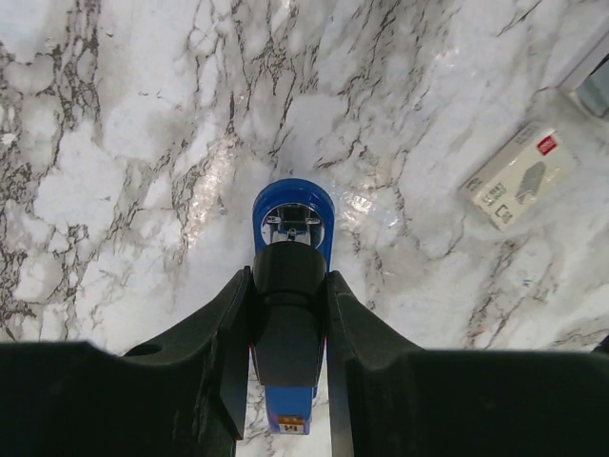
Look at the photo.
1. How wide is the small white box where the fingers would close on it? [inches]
1.3 inches
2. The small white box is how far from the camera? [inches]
7.8 inches
